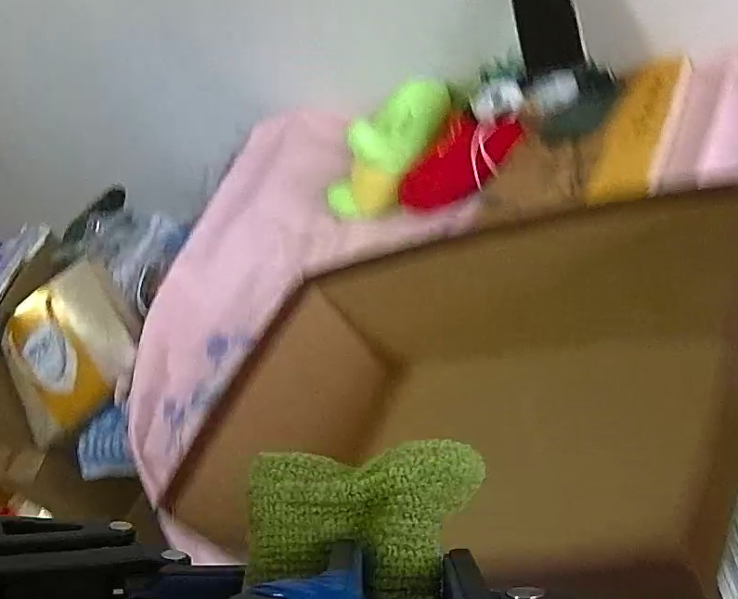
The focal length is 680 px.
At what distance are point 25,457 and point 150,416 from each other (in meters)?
0.587

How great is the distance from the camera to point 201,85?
1.007 metres

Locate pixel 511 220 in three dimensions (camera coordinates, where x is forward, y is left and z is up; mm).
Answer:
(372, -77, 44)

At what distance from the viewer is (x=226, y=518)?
0.411 m

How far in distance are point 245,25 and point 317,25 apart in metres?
0.115

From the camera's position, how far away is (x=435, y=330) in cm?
46.4

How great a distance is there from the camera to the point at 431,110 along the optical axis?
764 millimetres

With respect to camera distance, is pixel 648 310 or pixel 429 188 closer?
pixel 648 310

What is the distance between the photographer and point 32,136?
1.356 m

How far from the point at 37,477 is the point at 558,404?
106.9cm

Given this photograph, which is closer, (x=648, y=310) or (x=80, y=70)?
(x=648, y=310)

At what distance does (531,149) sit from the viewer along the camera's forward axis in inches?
25.84

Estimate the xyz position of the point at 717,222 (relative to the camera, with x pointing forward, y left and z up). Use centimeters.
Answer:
(30.3, -16.7, 4.2)

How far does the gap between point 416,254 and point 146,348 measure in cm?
49.7

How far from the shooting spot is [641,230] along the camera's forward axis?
0.331 m

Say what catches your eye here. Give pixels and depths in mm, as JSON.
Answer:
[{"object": "box", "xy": [550, 382], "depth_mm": 415}, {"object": "knit", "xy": [366, 493], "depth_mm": 137}]

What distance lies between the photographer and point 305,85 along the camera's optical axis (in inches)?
35.98

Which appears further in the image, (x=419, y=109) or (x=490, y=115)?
(x=419, y=109)
